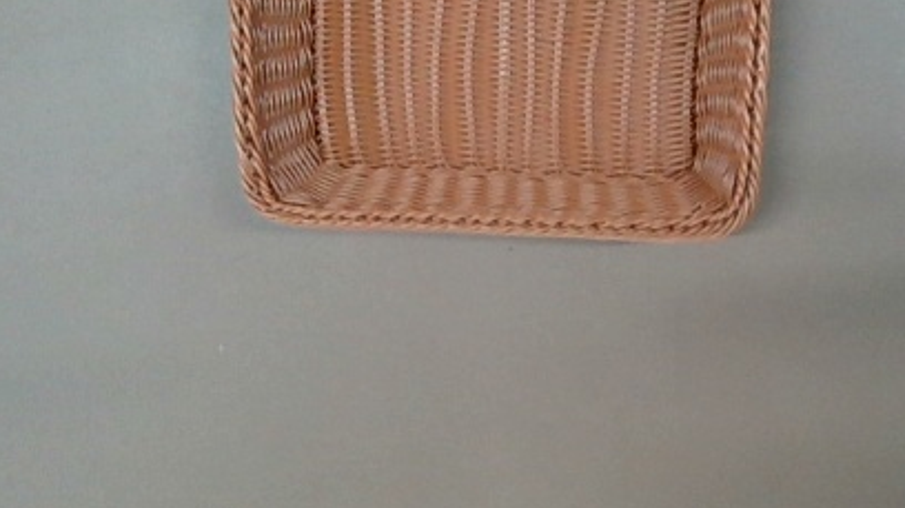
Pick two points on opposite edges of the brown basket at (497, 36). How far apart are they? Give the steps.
Real span ~ 34.2 cm
Edge pixels: (234, 31), (766, 46)
Span in the image = sqrt((766 - 234)**2 + (46 - 31)**2) = 532 px
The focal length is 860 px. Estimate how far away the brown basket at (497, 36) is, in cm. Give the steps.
Distance from the camera = focal length * real span / span in the image = 860 * 34.2 / 532 = 55.3 cm
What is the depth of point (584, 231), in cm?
57.3
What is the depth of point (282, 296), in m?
0.650
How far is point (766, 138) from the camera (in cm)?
61.5
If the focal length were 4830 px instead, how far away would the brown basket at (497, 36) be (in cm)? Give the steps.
Distance from the camera = focal length * real span / span in the image = 4830 * 34.2 / 532 = 310.5 cm
